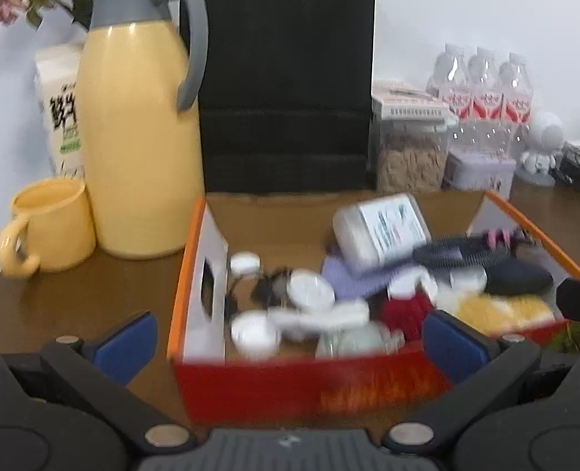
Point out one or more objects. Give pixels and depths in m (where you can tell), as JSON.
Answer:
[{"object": "yellow mug", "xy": [48, 227], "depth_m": 0.391}, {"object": "cotton-swab tub", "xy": [380, 227], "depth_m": 0.393}, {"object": "yellow thermos", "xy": [140, 140], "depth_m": 0.387}, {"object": "coiled black cable", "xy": [461, 255]}, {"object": "open cardboard box", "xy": [204, 280]}, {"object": "black paper bag", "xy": [288, 79], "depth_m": 0.512}]

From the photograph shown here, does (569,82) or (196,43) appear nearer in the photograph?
(196,43)

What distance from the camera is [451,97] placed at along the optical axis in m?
0.596

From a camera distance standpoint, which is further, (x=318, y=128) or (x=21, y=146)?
(x=21, y=146)

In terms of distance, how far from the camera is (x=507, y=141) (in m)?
0.632

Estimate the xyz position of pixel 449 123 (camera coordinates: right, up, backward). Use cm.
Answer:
(21.8, 15.0, -52.6)

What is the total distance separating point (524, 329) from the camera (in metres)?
0.244

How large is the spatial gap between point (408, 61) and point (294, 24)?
229mm

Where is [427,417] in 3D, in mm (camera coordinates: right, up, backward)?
(24, -32, -66)

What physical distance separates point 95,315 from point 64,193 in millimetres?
175

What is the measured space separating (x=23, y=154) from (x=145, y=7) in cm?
44.6

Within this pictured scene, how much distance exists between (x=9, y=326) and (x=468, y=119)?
2.242 feet

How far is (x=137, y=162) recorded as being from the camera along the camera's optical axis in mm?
396

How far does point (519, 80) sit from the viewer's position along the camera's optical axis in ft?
1.959

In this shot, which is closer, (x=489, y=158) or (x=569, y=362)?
(x=569, y=362)

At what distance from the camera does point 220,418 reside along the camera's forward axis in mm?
257

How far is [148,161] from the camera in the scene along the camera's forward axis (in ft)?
1.310

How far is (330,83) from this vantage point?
0.513m
